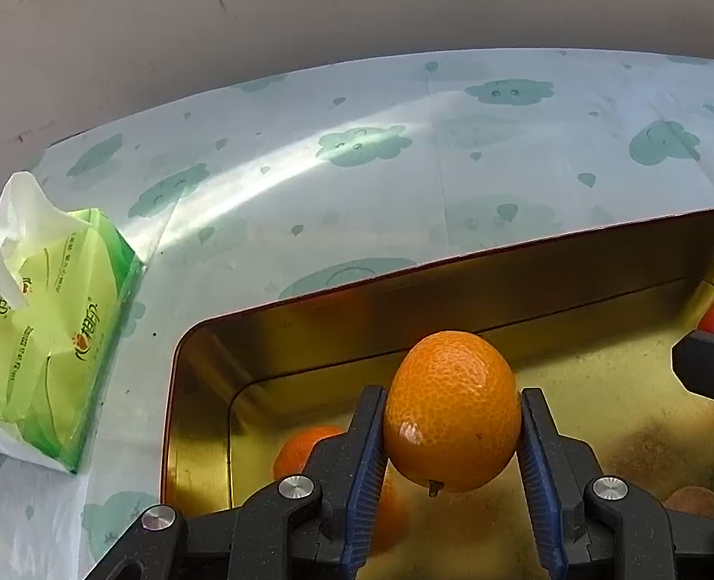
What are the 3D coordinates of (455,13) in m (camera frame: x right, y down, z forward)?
(0.097, -0.311, 0.446)

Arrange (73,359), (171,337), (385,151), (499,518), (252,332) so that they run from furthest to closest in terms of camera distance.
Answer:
(385,151) → (171,337) → (73,359) → (252,332) → (499,518)

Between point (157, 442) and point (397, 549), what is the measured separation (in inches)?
4.71

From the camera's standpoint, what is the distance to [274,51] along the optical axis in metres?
0.520

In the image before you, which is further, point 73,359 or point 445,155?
point 445,155

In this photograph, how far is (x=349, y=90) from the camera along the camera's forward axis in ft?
1.178

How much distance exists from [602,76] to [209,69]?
18.89 inches

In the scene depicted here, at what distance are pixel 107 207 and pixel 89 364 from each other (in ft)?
0.570

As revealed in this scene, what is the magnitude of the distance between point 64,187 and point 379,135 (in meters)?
0.318

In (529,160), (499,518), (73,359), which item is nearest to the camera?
(499,518)

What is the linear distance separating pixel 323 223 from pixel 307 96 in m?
0.164

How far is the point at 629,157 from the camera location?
246 mm

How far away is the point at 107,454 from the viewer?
0.642 ft

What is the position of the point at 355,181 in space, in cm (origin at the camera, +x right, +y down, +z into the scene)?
(-0.2, -6.6, 28.0)

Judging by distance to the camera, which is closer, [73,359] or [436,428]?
[436,428]

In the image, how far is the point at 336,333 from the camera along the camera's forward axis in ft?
0.594

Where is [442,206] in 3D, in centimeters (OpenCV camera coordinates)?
(4.6, -4.6, 25.0)

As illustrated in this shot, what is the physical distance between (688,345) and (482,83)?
28.8cm

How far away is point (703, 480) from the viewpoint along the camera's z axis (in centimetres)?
12.8

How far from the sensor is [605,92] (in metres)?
0.296

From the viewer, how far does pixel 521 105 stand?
0.990ft

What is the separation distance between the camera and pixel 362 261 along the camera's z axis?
0.778 ft

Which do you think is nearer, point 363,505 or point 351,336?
point 363,505
